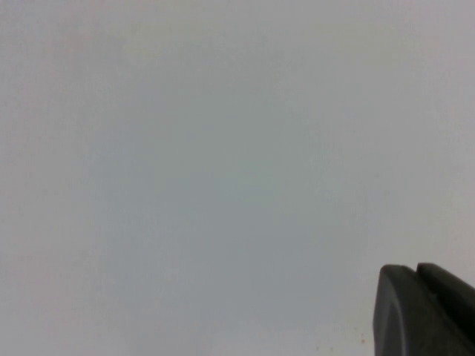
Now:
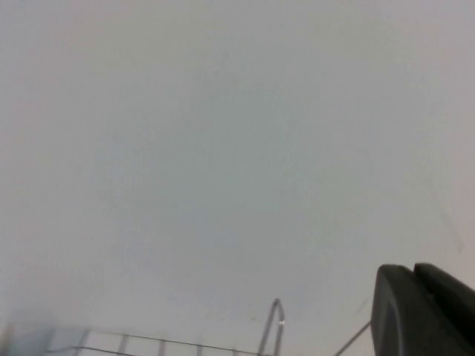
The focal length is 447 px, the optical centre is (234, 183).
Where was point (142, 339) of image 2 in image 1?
out of view
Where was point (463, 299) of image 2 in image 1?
on the gripper
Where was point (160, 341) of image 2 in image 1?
out of view
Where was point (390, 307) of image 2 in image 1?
on the gripper
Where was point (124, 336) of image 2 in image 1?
out of view
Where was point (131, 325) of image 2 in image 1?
out of view
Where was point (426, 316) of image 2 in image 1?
on the gripper
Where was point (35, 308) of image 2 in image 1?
out of view
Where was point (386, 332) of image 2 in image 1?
on the gripper
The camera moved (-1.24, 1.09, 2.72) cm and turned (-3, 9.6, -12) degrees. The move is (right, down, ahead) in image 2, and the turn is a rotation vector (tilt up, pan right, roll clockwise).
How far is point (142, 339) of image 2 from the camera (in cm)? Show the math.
Match in image 1: out of view, so can't triangulate
Depth by eye ≈ 59.8 cm
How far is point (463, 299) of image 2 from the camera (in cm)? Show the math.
Match in image 1: it moves with the camera, so can't triangulate
Depth by eye ≈ 9.0 cm
